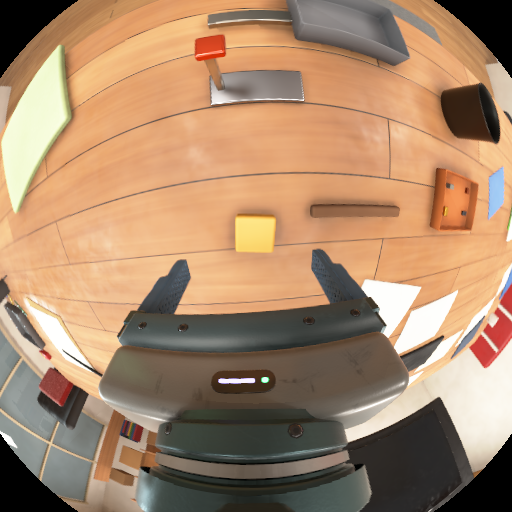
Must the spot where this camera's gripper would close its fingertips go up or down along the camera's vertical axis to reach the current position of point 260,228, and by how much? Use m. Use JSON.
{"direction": "up", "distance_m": 0.042}

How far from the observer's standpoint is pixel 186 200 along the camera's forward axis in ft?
0.776

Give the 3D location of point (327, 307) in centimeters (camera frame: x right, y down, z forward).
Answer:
(3.0, 2.2, 7.4)

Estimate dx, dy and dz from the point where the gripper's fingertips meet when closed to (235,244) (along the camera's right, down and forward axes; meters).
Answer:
(-0.022, -0.023, 0.085)

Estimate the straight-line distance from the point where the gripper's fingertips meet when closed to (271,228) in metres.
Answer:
0.089

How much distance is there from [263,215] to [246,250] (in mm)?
51

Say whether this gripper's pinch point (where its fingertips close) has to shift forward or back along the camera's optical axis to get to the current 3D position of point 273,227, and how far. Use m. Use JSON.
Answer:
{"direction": "forward", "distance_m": 0.074}

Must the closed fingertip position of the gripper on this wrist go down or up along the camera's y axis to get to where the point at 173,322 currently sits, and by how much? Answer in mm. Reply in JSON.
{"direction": "down", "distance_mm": 21}

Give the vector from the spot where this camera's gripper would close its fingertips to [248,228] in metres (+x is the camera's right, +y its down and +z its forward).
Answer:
(-0.004, -0.042, 0.073)

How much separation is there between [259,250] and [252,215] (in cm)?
4.8

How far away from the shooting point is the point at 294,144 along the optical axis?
0.209 meters

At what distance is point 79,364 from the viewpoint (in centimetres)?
47.4

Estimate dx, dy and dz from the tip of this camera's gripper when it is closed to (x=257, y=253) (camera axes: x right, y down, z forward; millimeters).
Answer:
(8, -11, 111)

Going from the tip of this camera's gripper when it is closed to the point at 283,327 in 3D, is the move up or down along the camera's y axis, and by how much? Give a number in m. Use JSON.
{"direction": "down", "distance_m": 0.020}

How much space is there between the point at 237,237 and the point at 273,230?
1.86 inches

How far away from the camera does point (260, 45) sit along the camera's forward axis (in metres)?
0.139

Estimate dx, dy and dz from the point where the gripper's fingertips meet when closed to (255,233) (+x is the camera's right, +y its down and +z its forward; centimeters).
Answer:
(0.5, -3.6, 7.6)

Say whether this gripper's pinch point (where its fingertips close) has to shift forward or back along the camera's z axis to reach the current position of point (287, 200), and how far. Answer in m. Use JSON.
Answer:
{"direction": "forward", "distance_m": 0.078}

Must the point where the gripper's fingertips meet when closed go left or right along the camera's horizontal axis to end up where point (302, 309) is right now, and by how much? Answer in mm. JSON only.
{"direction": "right", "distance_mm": 25}

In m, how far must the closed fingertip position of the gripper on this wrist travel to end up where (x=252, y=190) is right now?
0.117
